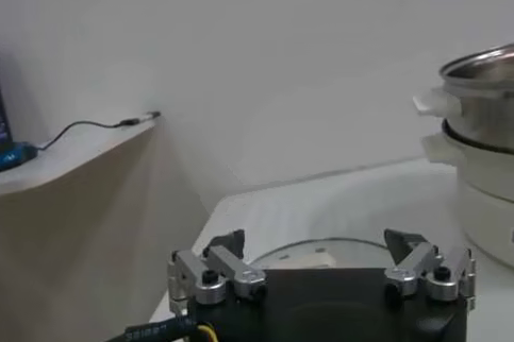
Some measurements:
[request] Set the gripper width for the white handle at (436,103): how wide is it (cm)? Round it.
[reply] 5 cm
